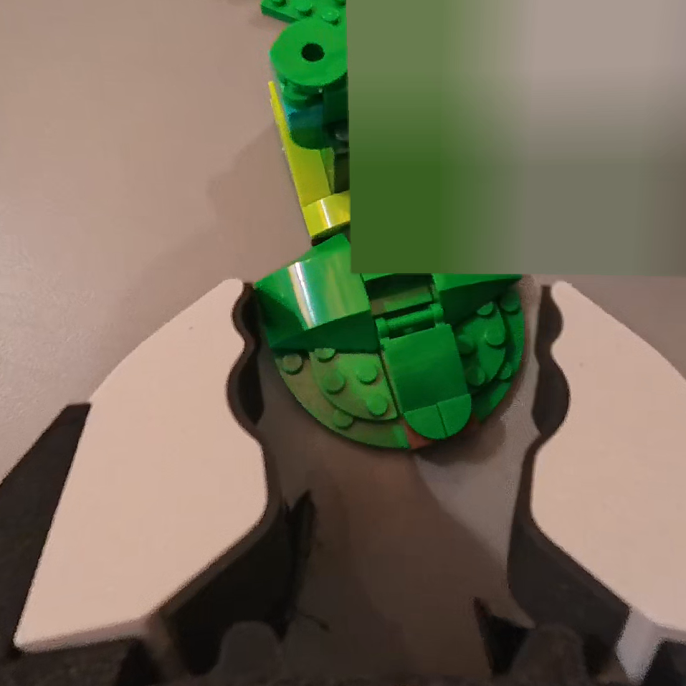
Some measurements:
range delta the surface at (26, 36) minus the surface at (65, 477) - 3.2 in.
the surface at (277, 416) or the surface at (648, 422) nearer camera - The surface at (648, 422).
closer: the surface at (360, 461) or the surface at (47, 58) - The surface at (360, 461).
the surface at (49, 105) distance to camera - 6.3 in.
the surface at (49, 105) to the surface at (26, 36) straight line - 0.9 in.
